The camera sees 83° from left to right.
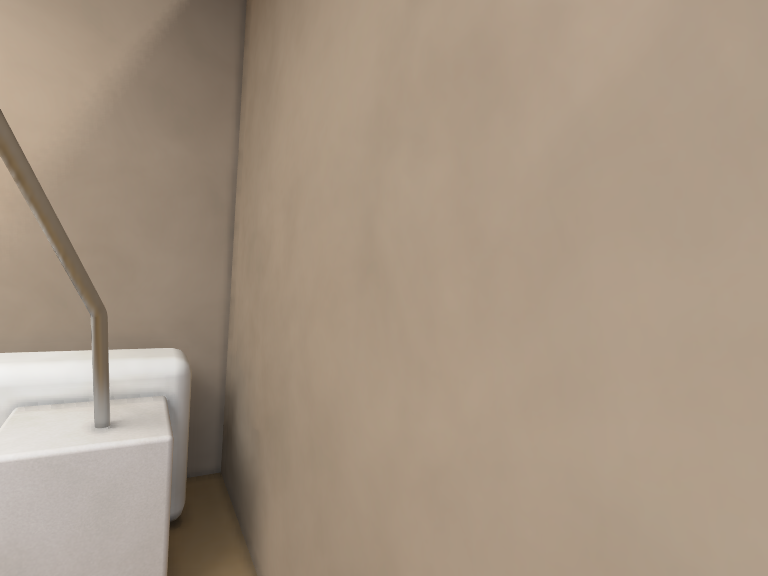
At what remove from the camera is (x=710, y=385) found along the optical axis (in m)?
0.30

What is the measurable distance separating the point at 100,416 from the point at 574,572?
1200 mm

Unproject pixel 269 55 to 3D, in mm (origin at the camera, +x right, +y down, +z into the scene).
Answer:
(-376, -763, 1416)

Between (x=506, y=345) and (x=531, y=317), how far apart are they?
0.05 m

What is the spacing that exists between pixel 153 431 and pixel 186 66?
4.506 feet

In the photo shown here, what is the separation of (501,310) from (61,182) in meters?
1.71

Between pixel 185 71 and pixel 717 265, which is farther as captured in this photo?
pixel 185 71

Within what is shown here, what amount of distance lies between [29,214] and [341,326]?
136.5 cm

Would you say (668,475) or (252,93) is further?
(252,93)

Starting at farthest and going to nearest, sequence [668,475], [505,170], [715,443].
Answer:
1. [505,170]
2. [668,475]
3. [715,443]

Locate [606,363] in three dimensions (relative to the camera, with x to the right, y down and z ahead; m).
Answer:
(0.190, 0.064, 0.368)

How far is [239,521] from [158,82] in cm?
166.7

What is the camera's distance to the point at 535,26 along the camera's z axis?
0.45 metres

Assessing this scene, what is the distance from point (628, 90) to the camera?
14.17 inches

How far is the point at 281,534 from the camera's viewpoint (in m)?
1.13

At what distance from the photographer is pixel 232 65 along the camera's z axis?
177.6 centimetres

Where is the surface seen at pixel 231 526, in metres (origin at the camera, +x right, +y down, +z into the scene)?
(-0.544, 0.851, 1.540)

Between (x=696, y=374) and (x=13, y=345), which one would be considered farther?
(x=13, y=345)

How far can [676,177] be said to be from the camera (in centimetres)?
32.5

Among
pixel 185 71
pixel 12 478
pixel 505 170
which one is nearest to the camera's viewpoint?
pixel 505 170

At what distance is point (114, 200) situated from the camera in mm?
1619

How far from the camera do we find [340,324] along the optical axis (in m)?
0.85

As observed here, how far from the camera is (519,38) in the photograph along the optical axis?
0.47 metres
